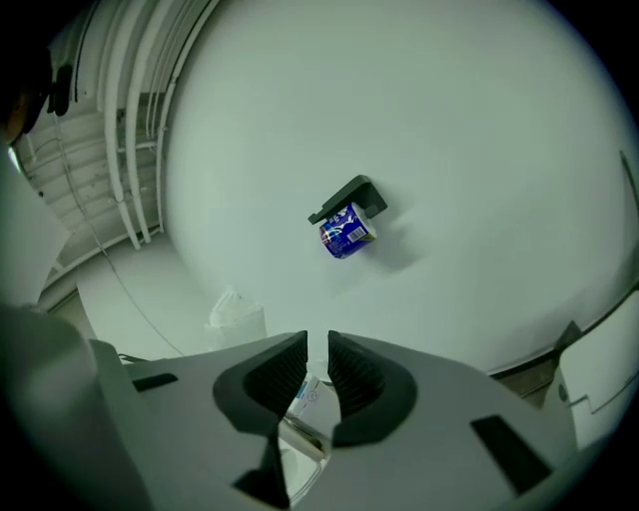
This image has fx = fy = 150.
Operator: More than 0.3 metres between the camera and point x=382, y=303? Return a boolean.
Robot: true
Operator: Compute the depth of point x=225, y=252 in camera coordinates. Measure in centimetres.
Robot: Close to 86.7 centimetres.
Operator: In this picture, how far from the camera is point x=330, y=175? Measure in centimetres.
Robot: About 39.3 centimetres.
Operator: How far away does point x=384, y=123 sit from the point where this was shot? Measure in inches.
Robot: Somewhere near 10.7 inches.
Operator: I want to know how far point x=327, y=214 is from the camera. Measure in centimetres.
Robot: The camera is 37.4 centimetres from point x=327, y=214.
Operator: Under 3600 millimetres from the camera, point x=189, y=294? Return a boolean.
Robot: true
